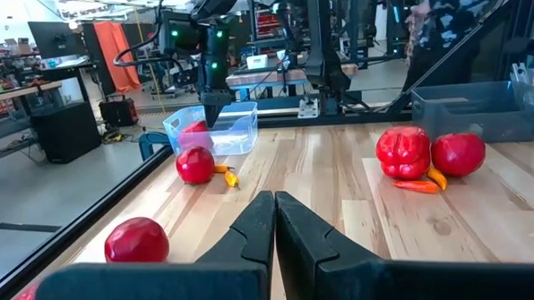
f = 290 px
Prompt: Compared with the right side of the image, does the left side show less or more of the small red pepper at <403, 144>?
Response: less

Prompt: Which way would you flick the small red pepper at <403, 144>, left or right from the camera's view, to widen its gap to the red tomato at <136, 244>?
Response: right

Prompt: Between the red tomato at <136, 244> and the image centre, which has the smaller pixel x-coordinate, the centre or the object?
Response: the object

